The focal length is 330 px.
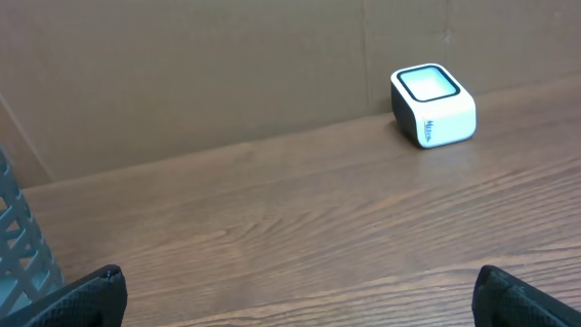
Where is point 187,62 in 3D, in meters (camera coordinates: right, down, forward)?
(-0.178, -0.174, 0.575)

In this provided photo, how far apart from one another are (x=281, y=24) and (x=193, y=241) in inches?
14.76

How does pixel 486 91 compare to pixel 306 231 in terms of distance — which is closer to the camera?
pixel 306 231

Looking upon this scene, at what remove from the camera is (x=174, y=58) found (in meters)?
0.572

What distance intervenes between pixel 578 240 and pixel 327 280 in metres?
0.232

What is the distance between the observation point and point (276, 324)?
28.3cm

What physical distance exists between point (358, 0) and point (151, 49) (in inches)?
13.95

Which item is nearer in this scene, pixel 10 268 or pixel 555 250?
pixel 10 268

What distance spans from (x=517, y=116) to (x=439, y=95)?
0.504 ft

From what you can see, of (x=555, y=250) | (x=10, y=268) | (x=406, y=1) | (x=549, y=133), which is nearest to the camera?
(x=10, y=268)

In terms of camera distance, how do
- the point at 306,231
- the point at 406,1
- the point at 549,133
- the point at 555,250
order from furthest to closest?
the point at 406,1, the point at 549,133, the point at 306,231, the point at 555,250

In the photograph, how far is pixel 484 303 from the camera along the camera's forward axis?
8.2 centimetres

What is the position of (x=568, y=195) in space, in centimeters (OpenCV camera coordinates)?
(29.8, 3.4, 34.9)

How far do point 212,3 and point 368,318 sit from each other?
50.4 cm

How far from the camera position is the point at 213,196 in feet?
1.588

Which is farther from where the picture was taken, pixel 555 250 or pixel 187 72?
pixel 187 72

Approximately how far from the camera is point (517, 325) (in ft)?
0.230

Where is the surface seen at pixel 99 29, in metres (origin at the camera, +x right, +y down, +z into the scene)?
(-0.311, -0.219, 0.545)

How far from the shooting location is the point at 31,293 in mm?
261

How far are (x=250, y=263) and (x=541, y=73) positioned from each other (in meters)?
0.640

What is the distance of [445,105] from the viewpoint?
46.5 centimetres

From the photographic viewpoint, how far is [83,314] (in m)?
0.071

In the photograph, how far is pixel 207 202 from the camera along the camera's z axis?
473mm
